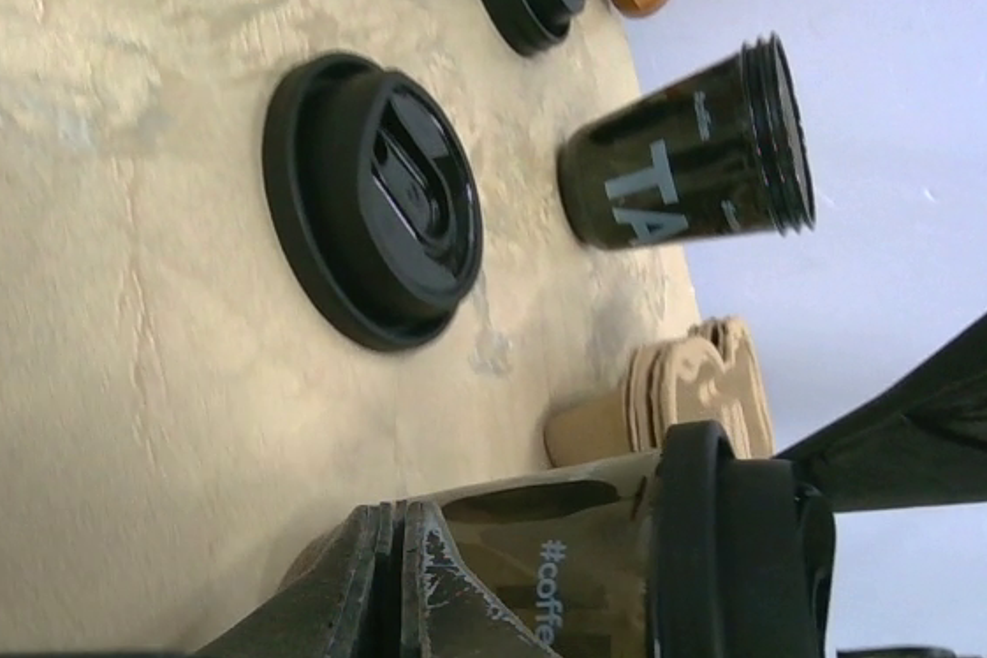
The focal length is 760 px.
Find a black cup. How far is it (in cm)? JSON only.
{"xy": [683, 171], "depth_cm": 33.4}
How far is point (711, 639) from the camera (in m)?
0.108
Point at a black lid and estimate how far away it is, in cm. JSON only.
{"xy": [373, 194], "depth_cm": 19.8}
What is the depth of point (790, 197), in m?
0.328
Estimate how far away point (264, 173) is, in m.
0.191
